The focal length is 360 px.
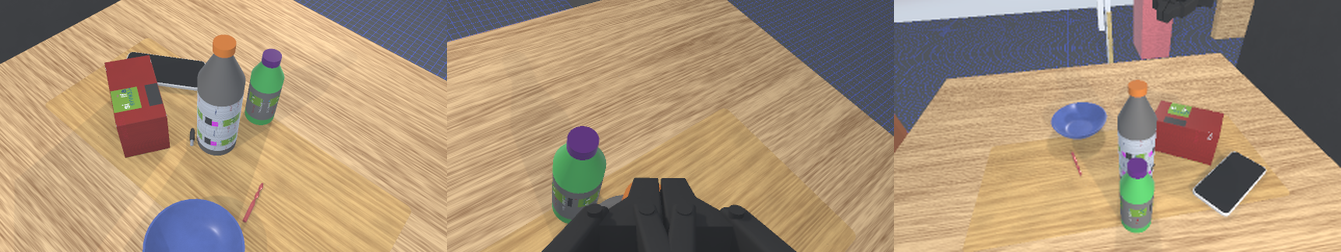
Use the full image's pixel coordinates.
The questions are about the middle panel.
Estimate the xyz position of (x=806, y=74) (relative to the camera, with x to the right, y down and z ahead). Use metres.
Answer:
(0.256, -0.099, 0.714)

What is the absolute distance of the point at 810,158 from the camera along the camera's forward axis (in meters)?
0.59

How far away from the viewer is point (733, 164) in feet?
1.77

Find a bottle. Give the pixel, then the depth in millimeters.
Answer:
(577, 173), 337 millimeters

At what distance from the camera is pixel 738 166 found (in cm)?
53.9

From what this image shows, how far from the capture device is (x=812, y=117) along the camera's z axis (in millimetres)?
646

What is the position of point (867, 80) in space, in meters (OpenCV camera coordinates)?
(1.212, -0.286, 2.373)

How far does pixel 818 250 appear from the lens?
49.6 cm

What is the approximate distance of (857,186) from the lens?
57.9 cm

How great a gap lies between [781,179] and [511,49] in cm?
46.4

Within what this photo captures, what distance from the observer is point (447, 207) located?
0.39 metres

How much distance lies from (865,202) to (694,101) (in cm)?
28.7

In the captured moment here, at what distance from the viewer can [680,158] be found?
0.52 metres
